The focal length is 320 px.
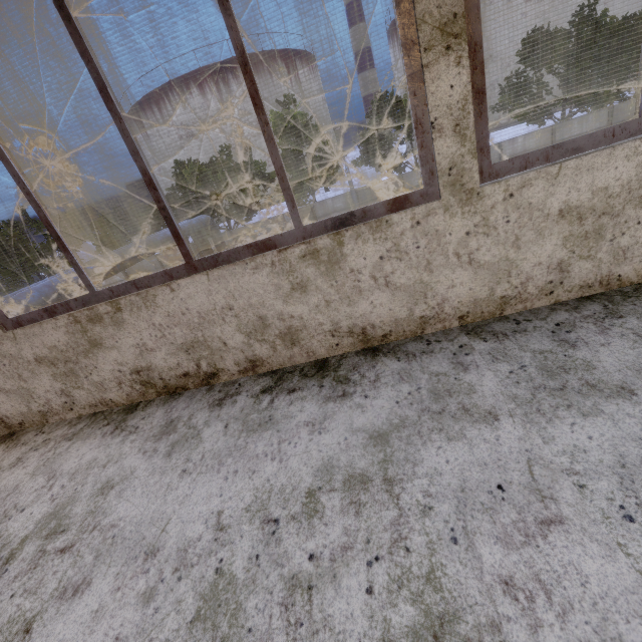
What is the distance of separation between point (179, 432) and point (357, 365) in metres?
1.18

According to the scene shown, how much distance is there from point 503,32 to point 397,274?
92.6 meters

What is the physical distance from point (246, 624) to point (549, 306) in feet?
7.06

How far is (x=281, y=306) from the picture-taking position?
2.06 m

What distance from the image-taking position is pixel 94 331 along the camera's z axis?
7.23 ft

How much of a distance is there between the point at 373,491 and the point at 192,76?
90.8m

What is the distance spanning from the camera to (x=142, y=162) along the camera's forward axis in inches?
68.2

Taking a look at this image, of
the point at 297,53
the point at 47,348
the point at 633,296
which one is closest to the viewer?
the point at 633,296

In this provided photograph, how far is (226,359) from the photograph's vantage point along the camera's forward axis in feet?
7.43

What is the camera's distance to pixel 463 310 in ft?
6.61

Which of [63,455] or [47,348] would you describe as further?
[47,348]

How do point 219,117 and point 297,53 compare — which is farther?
point 297,53

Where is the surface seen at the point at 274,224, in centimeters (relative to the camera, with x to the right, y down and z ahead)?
(-310, -643, 2131)

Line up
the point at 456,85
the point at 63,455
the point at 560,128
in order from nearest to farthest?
the point at 456,85 < the point at 63,455 < the point at 560,128

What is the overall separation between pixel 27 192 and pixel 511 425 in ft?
9.07

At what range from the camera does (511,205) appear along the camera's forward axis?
173 centimetres

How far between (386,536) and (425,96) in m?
1.89

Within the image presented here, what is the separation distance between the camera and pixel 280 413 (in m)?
1.84

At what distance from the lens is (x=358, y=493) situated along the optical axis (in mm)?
1271

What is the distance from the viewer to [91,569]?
134 cm

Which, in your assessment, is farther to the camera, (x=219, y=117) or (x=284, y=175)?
(x=219, y=117)

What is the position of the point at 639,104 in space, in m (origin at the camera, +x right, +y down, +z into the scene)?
(1.53, -1.04, 1.54)

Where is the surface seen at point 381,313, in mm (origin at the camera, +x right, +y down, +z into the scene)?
(387, -48, 2049)
